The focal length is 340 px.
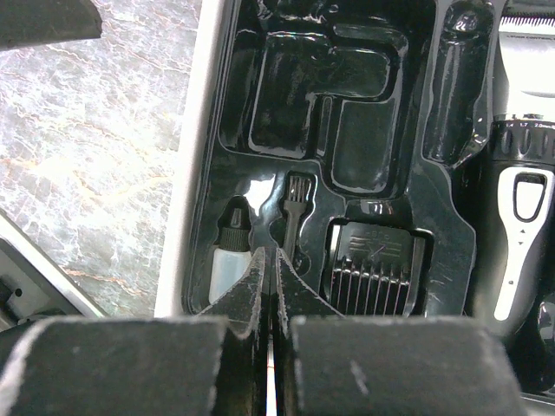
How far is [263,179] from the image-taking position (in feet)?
0.579

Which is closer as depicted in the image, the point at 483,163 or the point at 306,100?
the point at 483,163

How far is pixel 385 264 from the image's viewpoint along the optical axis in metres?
0.172

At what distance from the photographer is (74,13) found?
0.134m

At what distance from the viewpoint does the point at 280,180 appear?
176mm

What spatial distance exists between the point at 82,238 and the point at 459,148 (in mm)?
255

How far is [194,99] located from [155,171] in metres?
0.085

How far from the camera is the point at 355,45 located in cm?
21.1

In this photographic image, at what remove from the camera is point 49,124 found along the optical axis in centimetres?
25.5

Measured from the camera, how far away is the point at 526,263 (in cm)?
16.1

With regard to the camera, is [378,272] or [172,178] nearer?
[378,272]

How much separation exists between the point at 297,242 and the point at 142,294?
0.439ft

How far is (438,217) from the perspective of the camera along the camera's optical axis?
16.4 cm

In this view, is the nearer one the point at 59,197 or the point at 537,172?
the point at 537,172

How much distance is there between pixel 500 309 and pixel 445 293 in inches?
1.18

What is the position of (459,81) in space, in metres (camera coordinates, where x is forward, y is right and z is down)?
(0.169, 0.092, -0.065)

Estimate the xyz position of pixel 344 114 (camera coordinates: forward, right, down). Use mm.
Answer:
(207, 42, -58)

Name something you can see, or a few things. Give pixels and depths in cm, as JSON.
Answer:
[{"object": "little bottle", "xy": [232, 260], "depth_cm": 17.9}, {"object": "tray", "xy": [286, 78], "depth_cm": 21.8}, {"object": "brush", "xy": [297, 204], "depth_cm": 17.4}]
